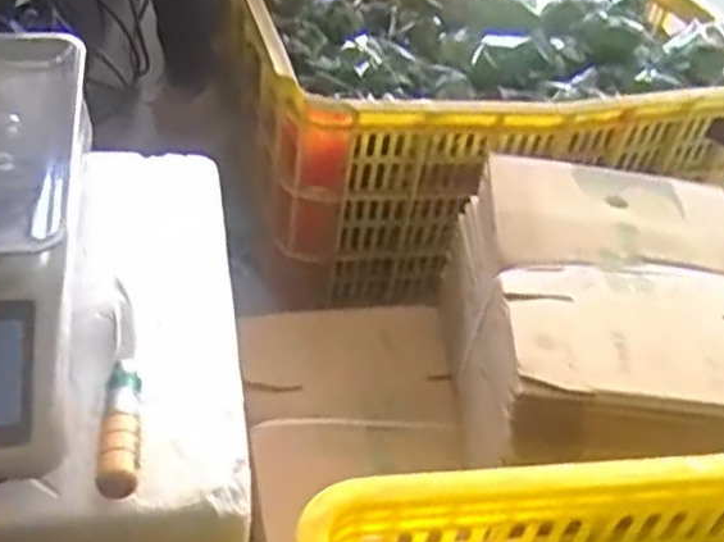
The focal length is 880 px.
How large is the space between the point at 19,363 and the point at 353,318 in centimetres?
40.3

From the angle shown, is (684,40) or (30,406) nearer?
(30,406)

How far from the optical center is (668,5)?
1200 millimetres

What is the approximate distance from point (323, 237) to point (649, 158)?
392 mm

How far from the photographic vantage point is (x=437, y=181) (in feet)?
3.216

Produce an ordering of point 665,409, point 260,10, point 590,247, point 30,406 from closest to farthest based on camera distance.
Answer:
point 30,406 → point 665,409 → point 590,247 → point 260,10

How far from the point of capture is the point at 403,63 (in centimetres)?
101.0

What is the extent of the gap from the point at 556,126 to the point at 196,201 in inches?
16.67

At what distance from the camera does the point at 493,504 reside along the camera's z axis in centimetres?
55.5

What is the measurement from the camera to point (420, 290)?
1.093m

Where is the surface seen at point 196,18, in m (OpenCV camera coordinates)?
(-0.259, -0.395, 1.362)

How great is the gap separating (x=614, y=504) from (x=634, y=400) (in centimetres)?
7.6

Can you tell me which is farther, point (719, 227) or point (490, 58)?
point (490, 58)

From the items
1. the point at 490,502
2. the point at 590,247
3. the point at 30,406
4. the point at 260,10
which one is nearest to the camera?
the point at 30,406

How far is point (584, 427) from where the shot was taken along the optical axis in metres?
0.623

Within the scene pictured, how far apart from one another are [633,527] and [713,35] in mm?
681

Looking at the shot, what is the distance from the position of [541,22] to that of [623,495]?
674 mm

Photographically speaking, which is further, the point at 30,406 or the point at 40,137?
the point at 40,137

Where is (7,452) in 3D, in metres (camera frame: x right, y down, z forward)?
(-0.193, 0.099, 0.470)

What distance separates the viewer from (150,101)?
1.395 metres

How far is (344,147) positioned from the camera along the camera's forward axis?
92.0 centimetres

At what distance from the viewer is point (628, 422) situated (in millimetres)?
622

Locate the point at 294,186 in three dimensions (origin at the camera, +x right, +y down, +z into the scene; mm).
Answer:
(-74, -93, 958)
